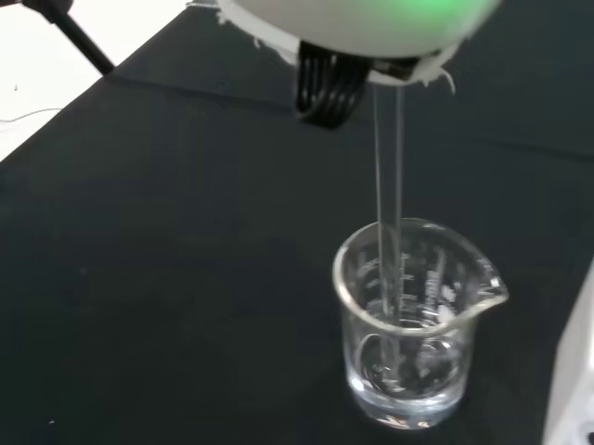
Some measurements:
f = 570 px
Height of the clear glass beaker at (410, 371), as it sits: 9.8 centimeters.
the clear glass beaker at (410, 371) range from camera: 25.5 centimeters.
